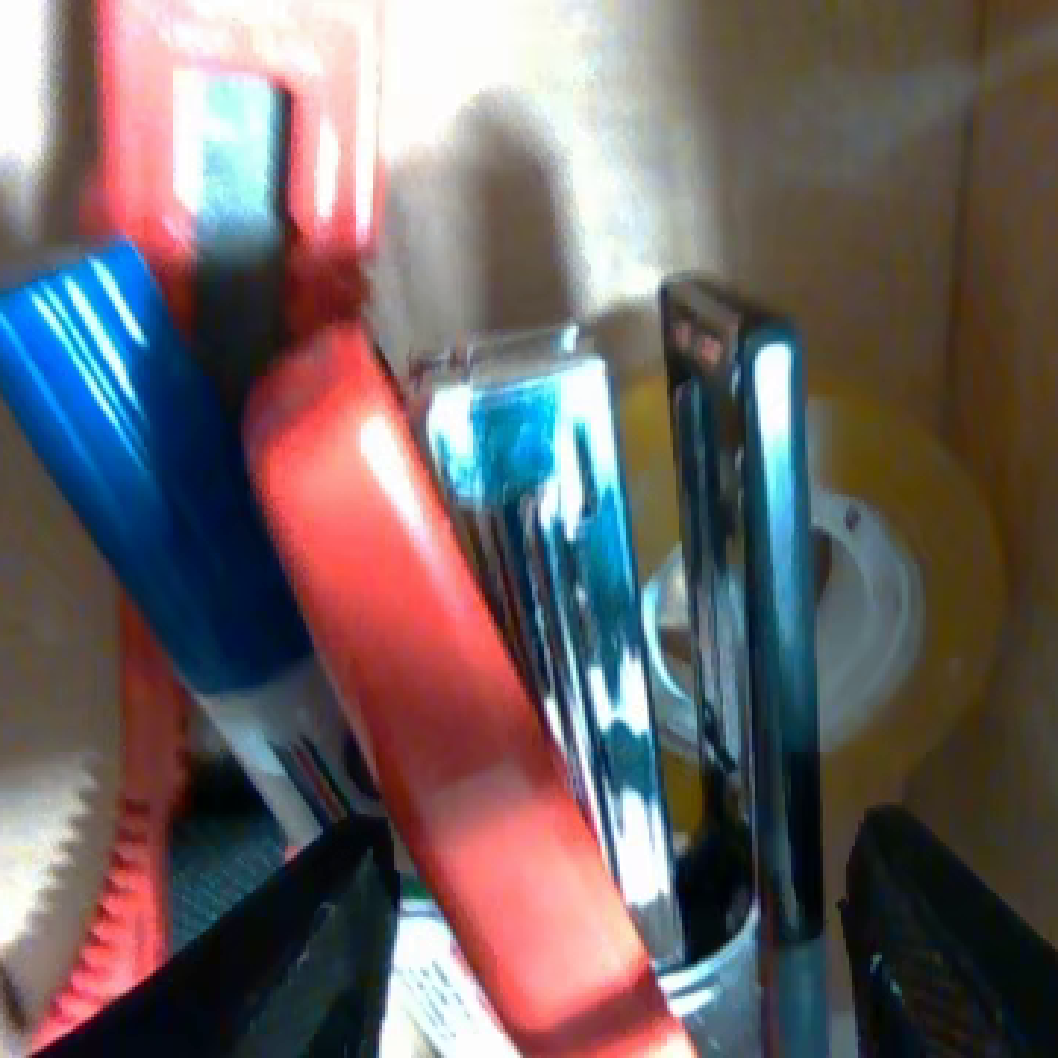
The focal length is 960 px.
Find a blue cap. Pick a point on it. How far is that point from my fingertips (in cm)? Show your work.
Where the fingertips would meet: at (596, 868), depth ≈ 9.5 cm
Blue cap: at (77, 342), depth ≈ 7.2 cm
Ahead = object depth − fingertip depth = 7.2 − 9.5 = -2.3 cm
Right of the fingertips ≈ -3.9 cm
Down from the fingertips ≈ -4.8 cm
Total distance = √(ahead² + right² + down²) = √((-2.3)² + (-3.9)² + (-4.8)²) = 6.6 cm
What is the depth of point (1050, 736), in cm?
10.8
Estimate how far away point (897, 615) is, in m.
0.112
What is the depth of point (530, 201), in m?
0.099
